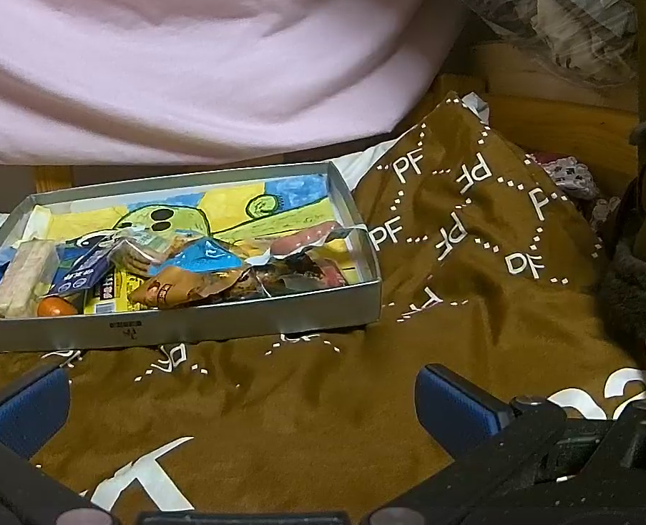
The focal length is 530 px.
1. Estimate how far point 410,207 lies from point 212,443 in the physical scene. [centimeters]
30.2
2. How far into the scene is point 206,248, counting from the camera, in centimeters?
40.9
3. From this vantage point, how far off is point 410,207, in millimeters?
482
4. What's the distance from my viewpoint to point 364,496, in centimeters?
21.9
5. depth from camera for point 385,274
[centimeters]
43.4
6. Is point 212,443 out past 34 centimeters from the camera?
no
